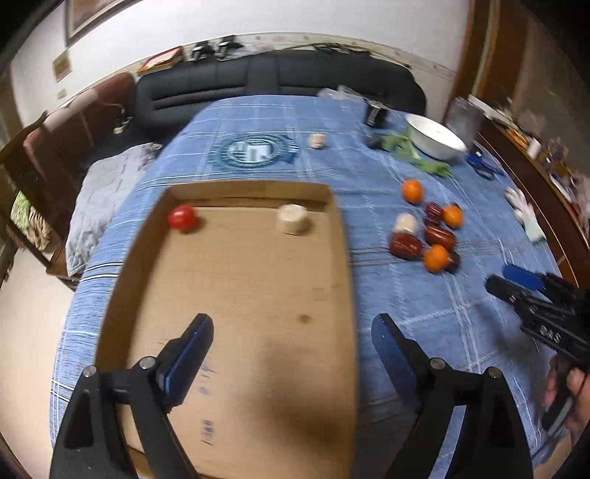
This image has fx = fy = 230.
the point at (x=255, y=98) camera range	49.7 centimeters
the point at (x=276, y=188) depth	24.4 centimeters
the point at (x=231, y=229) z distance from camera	24.4 centimeters
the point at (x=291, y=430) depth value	13.4 centimeters
